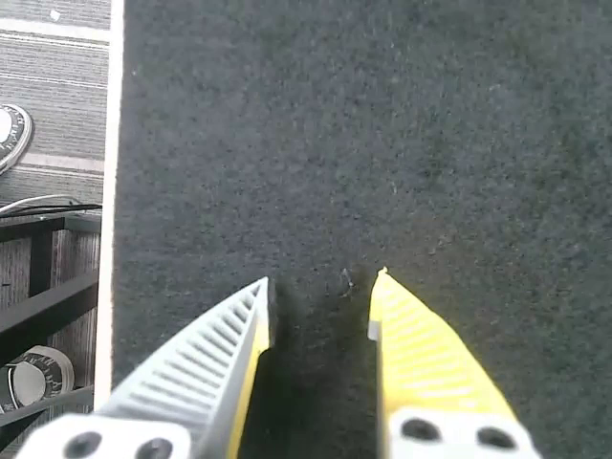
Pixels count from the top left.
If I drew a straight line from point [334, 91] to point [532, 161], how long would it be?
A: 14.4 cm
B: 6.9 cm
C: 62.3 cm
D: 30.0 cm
B

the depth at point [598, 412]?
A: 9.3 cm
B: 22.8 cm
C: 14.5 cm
C

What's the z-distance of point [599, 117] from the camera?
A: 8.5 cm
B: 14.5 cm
B

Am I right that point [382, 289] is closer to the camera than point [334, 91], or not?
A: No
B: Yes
B

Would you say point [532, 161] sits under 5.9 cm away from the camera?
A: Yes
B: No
B

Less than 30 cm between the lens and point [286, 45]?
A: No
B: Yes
B

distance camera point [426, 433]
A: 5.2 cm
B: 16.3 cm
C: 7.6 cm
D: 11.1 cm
C

